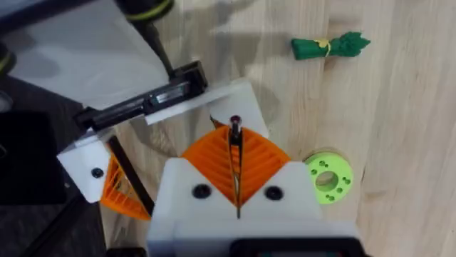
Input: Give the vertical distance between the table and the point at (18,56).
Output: 27.2 centimetres
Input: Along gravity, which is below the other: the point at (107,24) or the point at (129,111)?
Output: the point at (129,111)
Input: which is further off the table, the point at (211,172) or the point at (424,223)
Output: the point at (211,172)
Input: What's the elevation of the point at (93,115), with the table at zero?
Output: 19.8 centimetres
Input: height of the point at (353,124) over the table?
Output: 0.0 centimetres
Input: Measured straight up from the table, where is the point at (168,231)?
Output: 31.0 centimetres
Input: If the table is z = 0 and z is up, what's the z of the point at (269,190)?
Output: 28.9 centimetres
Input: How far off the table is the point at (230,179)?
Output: 27.6 centimetres
